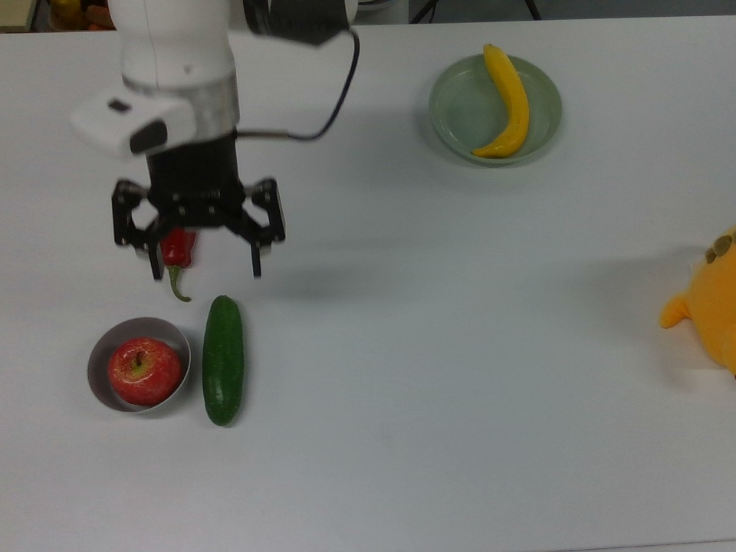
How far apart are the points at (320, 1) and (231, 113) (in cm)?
11.4
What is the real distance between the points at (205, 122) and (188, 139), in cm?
1.9
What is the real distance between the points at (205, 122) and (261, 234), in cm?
14.7
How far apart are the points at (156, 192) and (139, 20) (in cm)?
16.8
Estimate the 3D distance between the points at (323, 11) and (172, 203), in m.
0.217
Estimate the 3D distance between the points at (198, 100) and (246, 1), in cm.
9.4
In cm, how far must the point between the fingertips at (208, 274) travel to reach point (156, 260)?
5.4
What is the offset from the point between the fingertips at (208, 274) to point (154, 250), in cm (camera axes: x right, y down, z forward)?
-4.1, -2.3, -3.6
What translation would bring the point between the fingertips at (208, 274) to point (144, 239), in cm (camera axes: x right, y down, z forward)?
-4.6, -3.3, -4.6
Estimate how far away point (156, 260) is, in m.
0.655
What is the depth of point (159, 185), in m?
0.584
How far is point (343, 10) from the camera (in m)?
0.564
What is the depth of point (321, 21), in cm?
56.1
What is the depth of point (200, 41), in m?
0.504
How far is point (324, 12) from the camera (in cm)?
55.4
